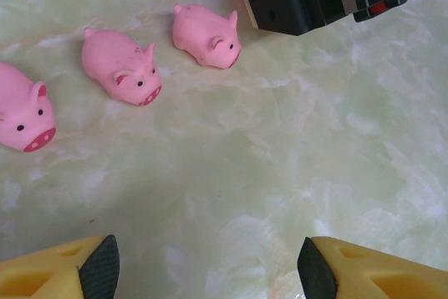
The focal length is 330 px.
To tow the pig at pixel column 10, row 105 over to the magenta toy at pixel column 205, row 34, which way should the robot drag it, left or right? Answer in JSON.
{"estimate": "right"}
Does moving the magenta toy a short way to the left in the image take it farther from the pig? Answer in JSON.
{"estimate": "no"}
